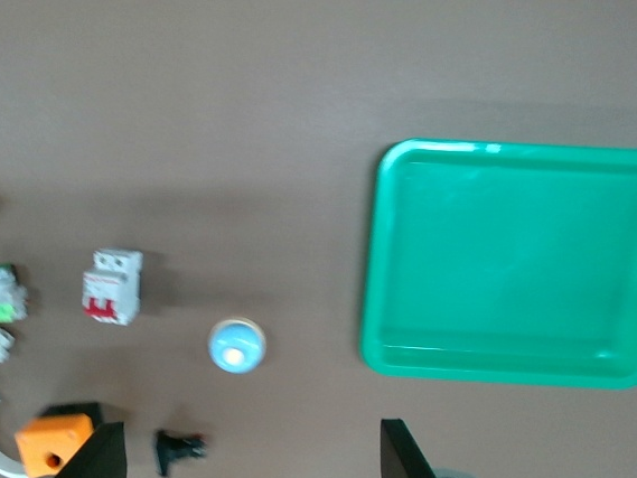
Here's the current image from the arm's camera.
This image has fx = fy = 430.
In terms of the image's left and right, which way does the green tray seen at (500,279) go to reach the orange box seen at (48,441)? left
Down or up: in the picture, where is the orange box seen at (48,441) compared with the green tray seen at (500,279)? down
